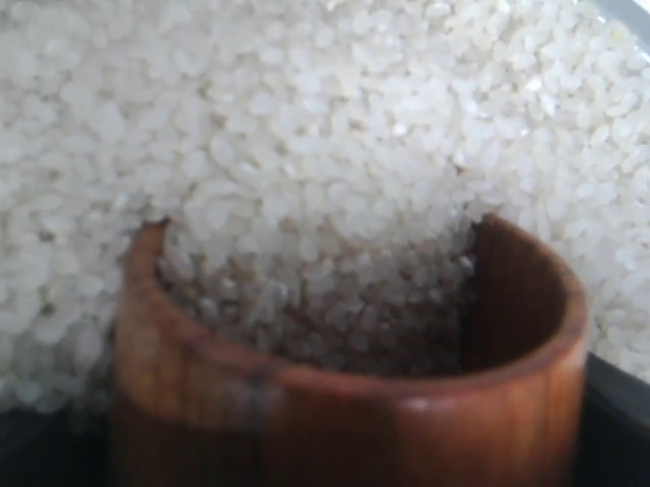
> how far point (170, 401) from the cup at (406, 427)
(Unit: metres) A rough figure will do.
0.03
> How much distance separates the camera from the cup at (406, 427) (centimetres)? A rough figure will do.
6
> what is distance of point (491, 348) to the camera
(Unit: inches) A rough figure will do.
4
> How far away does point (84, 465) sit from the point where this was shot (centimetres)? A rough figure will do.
8
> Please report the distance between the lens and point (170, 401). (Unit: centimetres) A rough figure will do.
6
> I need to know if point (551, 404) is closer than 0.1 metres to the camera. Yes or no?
yes
